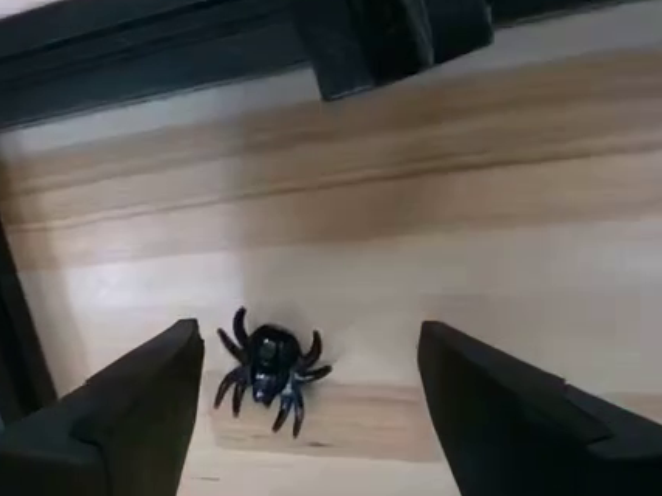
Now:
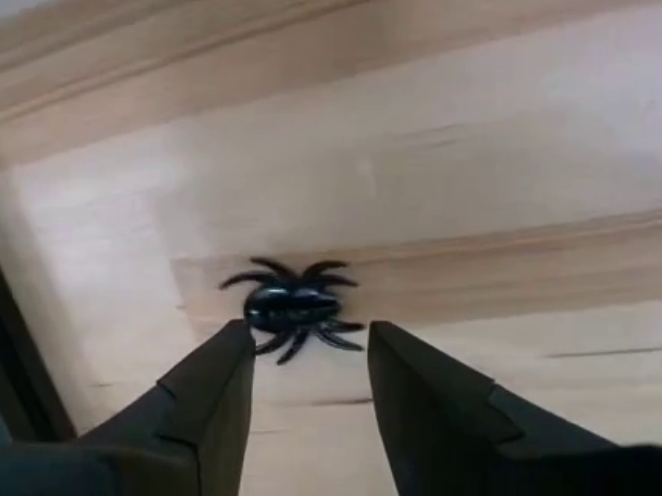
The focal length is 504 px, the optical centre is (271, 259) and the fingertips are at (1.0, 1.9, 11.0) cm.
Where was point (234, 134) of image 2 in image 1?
[275, 270]
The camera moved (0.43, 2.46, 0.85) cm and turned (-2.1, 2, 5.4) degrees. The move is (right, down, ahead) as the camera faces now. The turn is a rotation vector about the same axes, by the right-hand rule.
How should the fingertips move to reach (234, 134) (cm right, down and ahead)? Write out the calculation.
Same point in image 1: (275, 270)
Lens distortion: small
With the camera's turn undone = (275, 270) rotated by (2.1, -2, -5.4) degrees = (258, 252)
Shift in y = 252 − 134 = 118 px
Pixels from centre = 252 − 259 = -7 px
Depth = (focal length × move down − pixels from centre × move ahead) ÷ shift = (504 × 2.46 − (-7) × 0.85) ÷ 118 = (1239.84 − (-5.95)) ÷ 118 = 1245.79 ÷ 118 = 10.6 cm
Right of the camera = (x − centre x) × depth ÷ focal length = (234 − 271) × 10.6 ÷ 504 = -0.8 cm
Down from the camera = (y − centre y) × depth ÷ focal length = (134 − 259) × 10.6 ÷ 504 = -2.6 cm
Offset = (right, down, depth) − fingertips = (-0.8, -2.6, 10.6) − (1.0, 1.9, 11.0) = (-1.8, -4.5, -0.4) cm
If I closed now, would that point be between the fingertips? no
